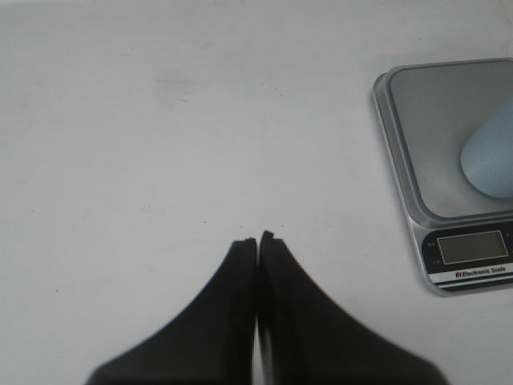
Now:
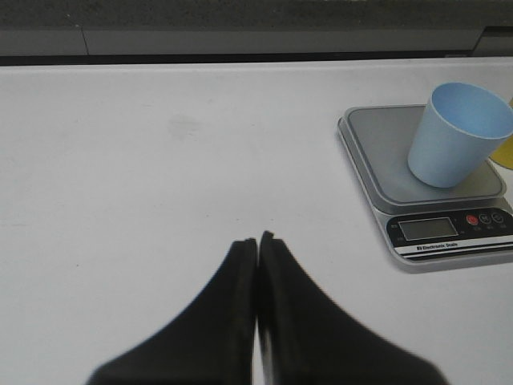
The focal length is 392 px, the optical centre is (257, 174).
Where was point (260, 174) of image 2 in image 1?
[270, 160]
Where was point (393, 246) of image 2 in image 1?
[428, 272]
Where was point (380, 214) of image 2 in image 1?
[415, 226]
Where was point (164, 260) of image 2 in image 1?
[156, 282]
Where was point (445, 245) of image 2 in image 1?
[490, 271]
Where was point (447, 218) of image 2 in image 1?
[498, 232]
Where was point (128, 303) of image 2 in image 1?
[117, 339]
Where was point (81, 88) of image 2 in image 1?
[40, 29]
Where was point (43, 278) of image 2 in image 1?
[20, 308]
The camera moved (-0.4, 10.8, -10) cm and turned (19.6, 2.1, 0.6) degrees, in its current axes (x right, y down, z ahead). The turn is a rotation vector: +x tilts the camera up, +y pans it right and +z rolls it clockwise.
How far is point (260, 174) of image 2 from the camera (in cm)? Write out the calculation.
Match in image 1: (270, 160)
Lens distortion: small
With the camera's turn undone = (270, 160) rotated by (-19.6, -2.1, -0.6) degrees = (256, 298)
Parallax in y = 298 - 174 = 124 px
Pixels from centre = 298 - 174 = 124 px
Depth = (focal length * move down - pixels from centre * move ahead) / parallax = (392 * 10.8 - 124 * (-10)) / 124 = (4233.6 - (-1240)) / 124 = 5473.6 / 124 = 44.1 cm
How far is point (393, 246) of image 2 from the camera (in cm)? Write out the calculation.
Match in image 1: (428, 272)
Lens distortion: small
With the camera's turn undone = (428, 272) rotated by (-19.6, -2.1, -0.6) degrees = (439, 429)
Parallax in y = 429 - 246 = 183 px
Pixels from centre = 429 - 174 = 255 px
Depth = (focal length * move down - pixels from centre * move ahead) / parallax = (392 * 10.8 - 255 * (-10)) / 183 = (4233.6 - (-2550)) / 183 = 6783.6 / 183 = 37.1 cm
